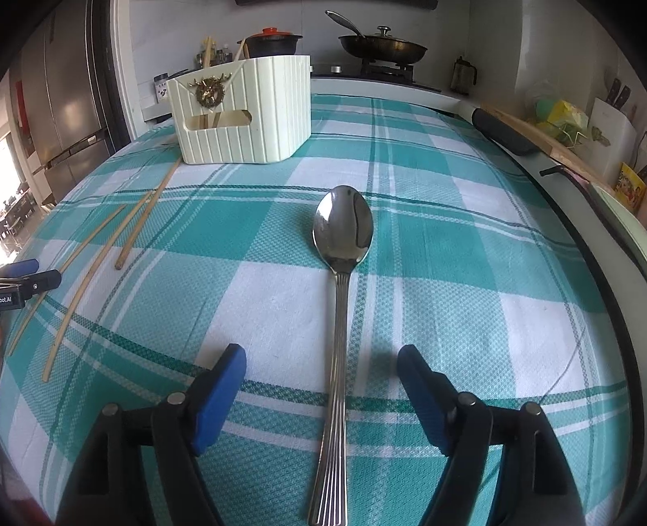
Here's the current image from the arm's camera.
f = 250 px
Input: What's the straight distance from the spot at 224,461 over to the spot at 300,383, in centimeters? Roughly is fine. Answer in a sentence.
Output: The straight-line distance between the spot at 224,461 and the spot at 300,383 is 5 centimeters.
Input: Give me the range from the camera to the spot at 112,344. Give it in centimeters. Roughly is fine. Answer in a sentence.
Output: The spot at 112,344 appears at a camera distance of 11 centimeters.
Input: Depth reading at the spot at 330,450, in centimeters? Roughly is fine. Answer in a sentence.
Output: From where the picture was taken, the spot at 330,450 is about 8 centimeters away.
